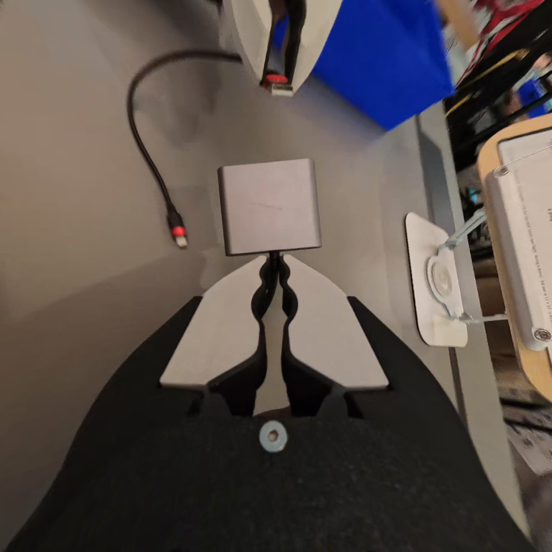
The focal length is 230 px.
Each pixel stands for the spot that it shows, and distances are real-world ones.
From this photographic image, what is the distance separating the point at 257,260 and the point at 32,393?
0.15 meters

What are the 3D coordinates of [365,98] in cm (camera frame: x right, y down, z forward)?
(14.3, -28.4, 37.0)

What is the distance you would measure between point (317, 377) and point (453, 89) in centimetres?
50.0

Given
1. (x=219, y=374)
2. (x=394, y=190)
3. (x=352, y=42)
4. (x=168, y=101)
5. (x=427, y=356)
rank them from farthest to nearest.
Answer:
(x=394, y=190)
(x=427, y=356)
(x=352, y=42)
(x=168, y=101)
(x=219, y=374)

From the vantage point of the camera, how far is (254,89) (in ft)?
0.89

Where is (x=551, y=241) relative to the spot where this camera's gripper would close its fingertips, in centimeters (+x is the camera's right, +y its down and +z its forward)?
(30.6, -2.9, 11.3)

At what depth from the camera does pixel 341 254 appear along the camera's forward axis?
0.30 meters

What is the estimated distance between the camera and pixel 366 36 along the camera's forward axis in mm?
287

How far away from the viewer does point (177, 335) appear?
7.7cm

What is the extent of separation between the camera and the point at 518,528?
41 mm

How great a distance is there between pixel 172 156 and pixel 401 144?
45.5cm

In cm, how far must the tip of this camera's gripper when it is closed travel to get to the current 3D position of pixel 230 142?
16.6

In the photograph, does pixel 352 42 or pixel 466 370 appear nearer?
pixel 352 42

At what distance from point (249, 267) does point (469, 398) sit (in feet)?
1.61

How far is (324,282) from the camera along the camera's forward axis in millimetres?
104

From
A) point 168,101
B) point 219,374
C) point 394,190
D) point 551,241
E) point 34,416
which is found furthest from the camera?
point 394,190

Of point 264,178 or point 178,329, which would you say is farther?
point 264,178

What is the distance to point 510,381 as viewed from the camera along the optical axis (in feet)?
3.69

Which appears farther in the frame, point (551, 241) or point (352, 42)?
point (352, 42)

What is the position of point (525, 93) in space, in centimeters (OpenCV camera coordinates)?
(214.5, -157.1, 199.2)

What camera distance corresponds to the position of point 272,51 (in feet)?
0.97

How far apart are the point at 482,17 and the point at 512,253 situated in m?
1.16

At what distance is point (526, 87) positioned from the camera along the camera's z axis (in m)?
2.00

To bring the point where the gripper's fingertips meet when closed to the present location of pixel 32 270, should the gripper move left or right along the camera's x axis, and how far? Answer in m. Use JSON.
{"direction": "left", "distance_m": 0.147}

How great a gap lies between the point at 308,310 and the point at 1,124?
222 mm

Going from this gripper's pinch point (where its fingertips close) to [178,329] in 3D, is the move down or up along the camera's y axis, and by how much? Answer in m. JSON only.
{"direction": "down", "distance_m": 0.028}

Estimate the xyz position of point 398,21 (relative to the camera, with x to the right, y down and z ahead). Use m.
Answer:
(0.224, -0.465, 0.423)
